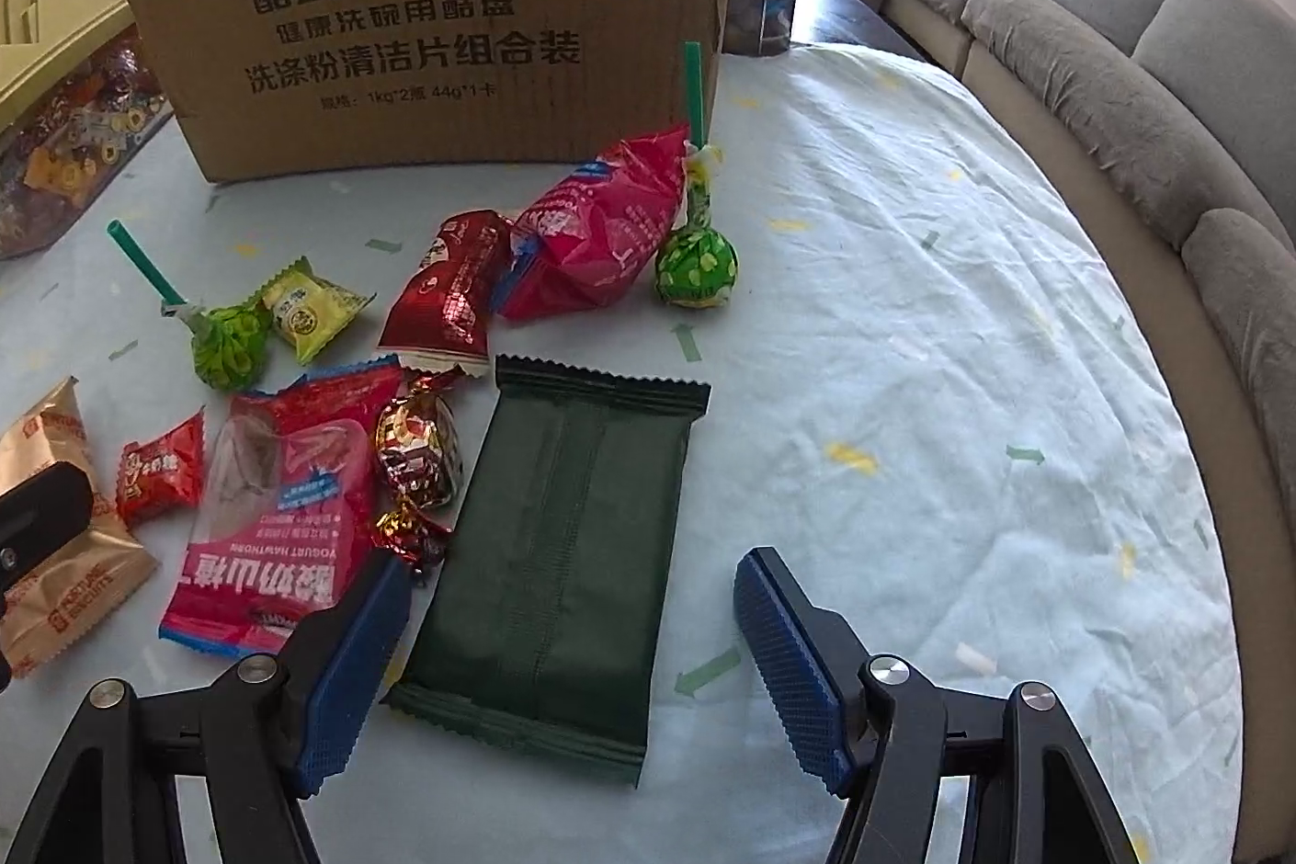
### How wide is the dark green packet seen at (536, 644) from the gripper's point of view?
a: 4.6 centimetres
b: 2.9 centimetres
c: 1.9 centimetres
a

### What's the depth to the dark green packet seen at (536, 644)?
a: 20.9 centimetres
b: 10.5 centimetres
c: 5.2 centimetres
b

